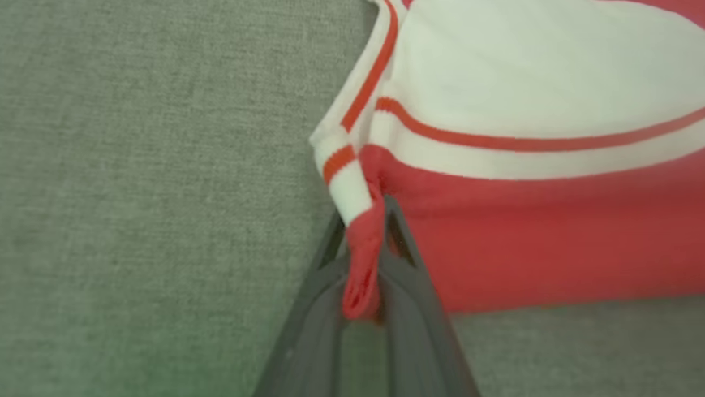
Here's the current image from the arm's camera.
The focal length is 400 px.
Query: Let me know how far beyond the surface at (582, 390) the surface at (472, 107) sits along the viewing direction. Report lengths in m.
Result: about 0.027 m
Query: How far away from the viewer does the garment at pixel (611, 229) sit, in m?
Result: about 0.122 m
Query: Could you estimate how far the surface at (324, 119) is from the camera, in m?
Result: about 0.121 m
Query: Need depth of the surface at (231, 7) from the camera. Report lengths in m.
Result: about 0.142 m
